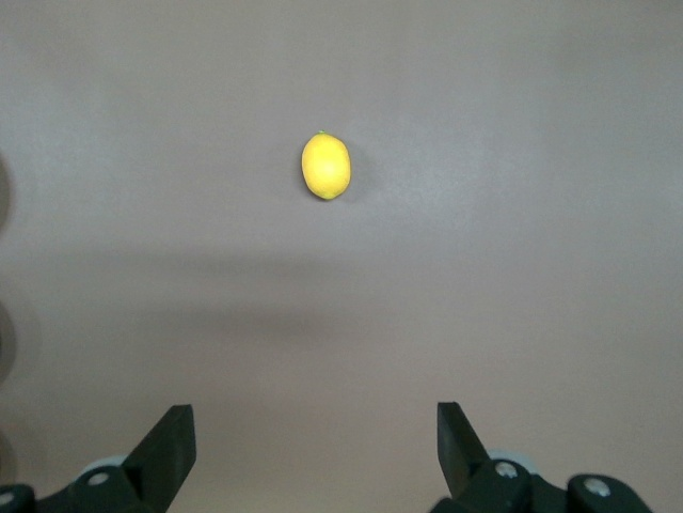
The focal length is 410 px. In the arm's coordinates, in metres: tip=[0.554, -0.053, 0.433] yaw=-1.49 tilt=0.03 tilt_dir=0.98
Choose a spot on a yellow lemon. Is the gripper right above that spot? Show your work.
Yellow lemon: pixel (326, 166)
Spot straight below the gripper: (339, 270)
Gap right in the image ≈ -0.015 m
Gap up in the image ≈ 0.140 m
Image right, in the arm's axes = (cos(yaw), sin(yaw)) = (cos(-1.49), sin(-1.49)) = (0.081, -0.997)
Image up, in the arm's axes = (-sin(yaw), cos(yaw)) = (0.997, 0.081)
Move = gap right * image right + gap up * image up = -0.015 * (0.081, -0.997) + 0.140 * (0.997, 0.081) = (0.138, 0.026) m
Target = tip + move = (0.554, -0.053) + (0.138, 0.026) = (0.692, -0.027) m
Distance to move = sqrt(0.138^2 + 0.026^2) = 0.140 m
Lined up (within 0.02 m)? 0.140 >= 0.02, so no
